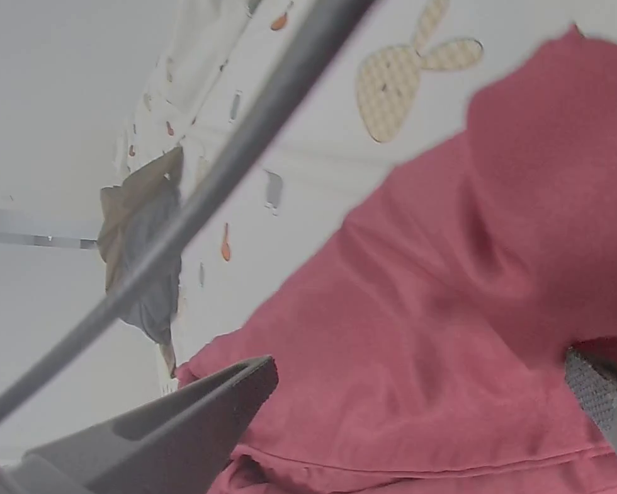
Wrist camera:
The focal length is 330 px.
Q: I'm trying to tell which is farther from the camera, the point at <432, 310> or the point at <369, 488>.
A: the point at <369, 488>
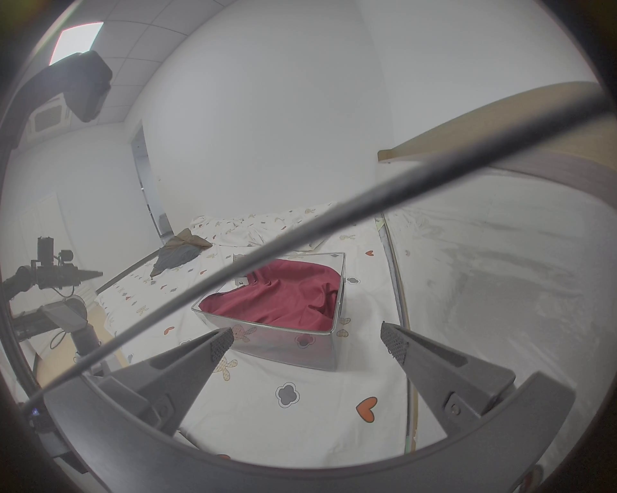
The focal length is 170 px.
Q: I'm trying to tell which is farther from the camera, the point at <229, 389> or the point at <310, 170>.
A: the point at <310, 170>
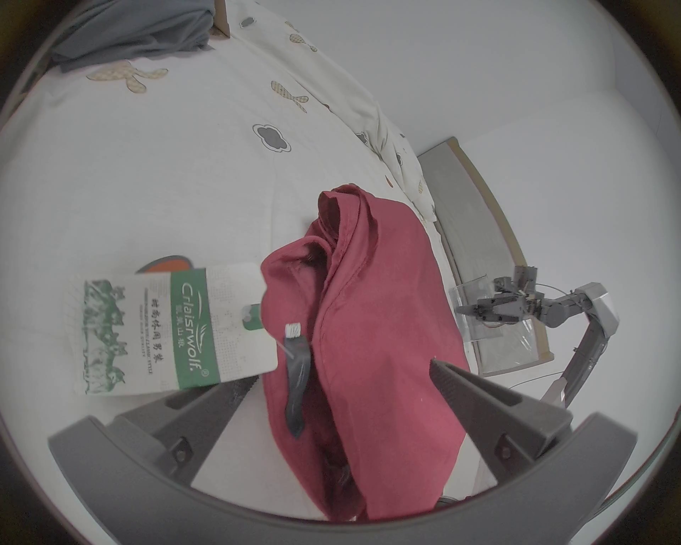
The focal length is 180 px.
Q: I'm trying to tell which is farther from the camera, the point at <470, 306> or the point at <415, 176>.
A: the point at <415, 176>
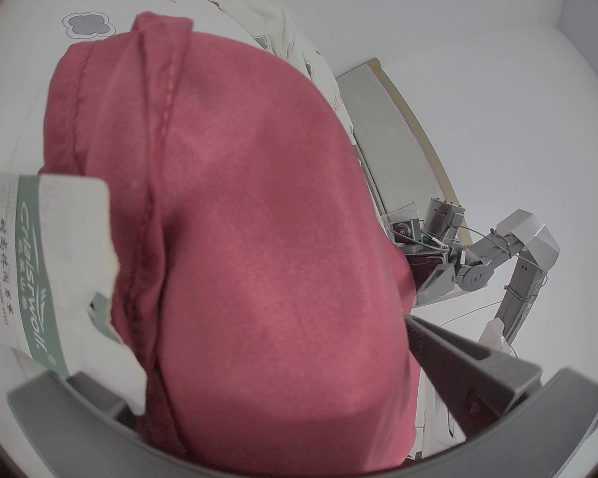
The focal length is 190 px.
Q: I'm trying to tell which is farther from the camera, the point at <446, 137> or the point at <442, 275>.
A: the point at <446, 137>
